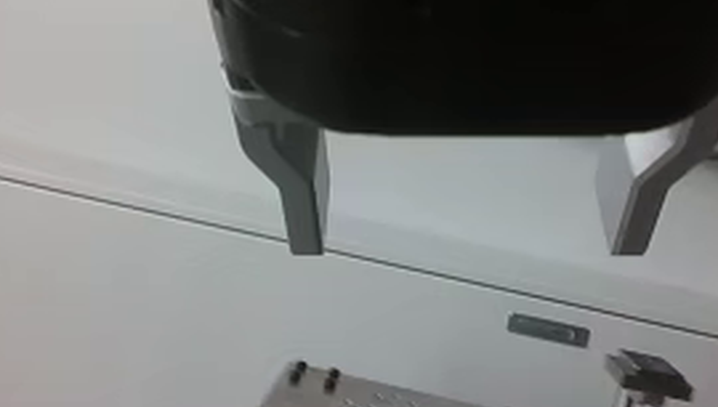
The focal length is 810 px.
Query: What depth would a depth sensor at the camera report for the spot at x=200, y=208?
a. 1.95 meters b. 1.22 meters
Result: b
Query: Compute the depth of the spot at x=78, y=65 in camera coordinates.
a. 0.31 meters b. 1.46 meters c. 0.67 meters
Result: b
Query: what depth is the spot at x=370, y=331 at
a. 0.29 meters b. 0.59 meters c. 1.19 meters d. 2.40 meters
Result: c
